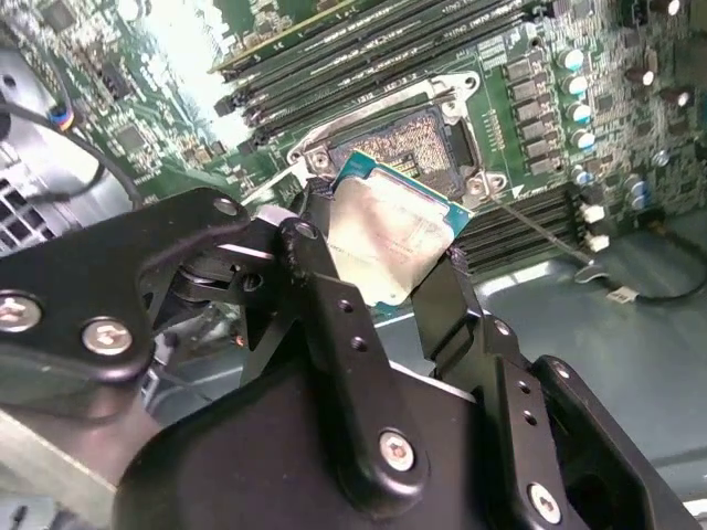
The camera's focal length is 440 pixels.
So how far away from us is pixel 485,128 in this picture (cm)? 22.0 centimetres.
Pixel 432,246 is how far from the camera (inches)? 5.7 inches.
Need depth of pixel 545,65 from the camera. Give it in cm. 20.3 centimetres.
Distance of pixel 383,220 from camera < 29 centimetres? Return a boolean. True
